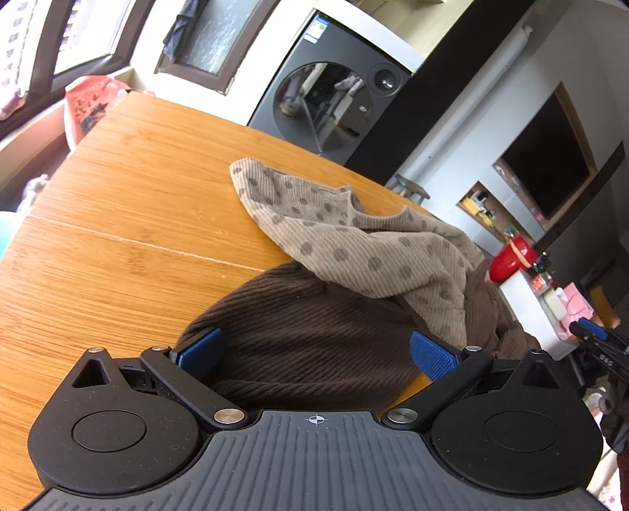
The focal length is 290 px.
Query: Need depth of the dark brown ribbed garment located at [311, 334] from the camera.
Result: 0.15 m.
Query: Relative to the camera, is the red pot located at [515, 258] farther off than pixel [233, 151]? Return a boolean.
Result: True
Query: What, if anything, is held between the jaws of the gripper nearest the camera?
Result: Nothing is gripped; the jaws are open.
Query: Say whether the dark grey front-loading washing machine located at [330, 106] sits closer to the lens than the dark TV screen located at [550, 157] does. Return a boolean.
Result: True
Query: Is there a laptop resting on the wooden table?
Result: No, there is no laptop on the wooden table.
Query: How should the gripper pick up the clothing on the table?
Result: Pinch a raised fold of fabric gently.
